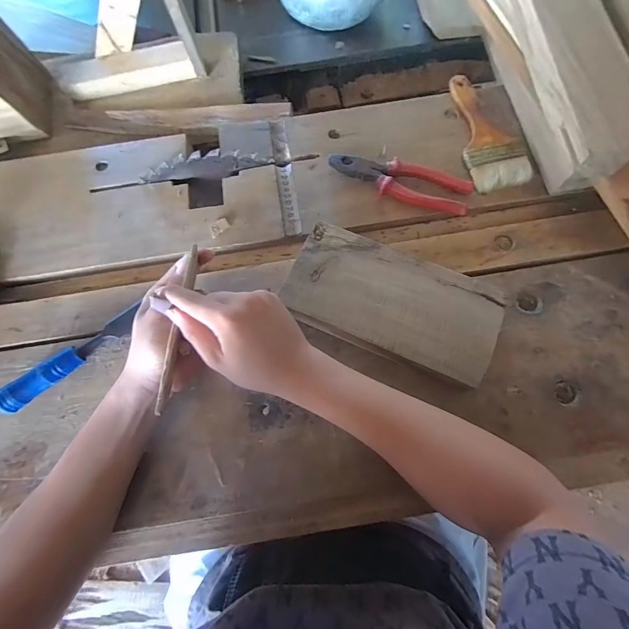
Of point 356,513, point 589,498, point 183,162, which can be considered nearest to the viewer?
point 356,513

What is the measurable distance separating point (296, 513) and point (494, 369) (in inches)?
9.93

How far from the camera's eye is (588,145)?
12.80 inches

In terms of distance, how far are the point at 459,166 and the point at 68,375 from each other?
1.737 ft

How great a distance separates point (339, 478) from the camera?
13.52 inches

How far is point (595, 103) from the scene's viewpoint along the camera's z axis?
33.4cm

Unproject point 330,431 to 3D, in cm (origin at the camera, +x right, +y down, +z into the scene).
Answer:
(1.6, 12.0, 35.2)

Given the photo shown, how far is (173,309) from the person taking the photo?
293mm

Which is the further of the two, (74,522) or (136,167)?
(136,167)

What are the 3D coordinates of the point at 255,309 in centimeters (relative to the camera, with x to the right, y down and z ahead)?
(-4.8, -0.4, 28.0)

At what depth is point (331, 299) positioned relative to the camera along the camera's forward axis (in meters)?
0.358

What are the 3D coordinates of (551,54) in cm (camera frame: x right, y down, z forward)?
(25.5, -28.1, 37.1)

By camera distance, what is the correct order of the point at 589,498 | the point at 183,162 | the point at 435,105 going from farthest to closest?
the point at 589,498, the point at 435,105, the point at 183,162

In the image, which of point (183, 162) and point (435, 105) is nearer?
point (183, 162)

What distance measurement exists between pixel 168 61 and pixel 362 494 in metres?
0.693

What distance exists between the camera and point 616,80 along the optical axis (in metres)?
0.349

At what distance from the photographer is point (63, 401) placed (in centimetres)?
37.6

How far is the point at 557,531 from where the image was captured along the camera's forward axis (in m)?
0.242

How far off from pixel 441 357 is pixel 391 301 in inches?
2.86

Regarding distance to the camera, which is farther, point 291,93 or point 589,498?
point 589,498

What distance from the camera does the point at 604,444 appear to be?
34.3cm

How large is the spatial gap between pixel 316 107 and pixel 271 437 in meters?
0.578

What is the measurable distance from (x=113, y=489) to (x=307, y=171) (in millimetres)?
418
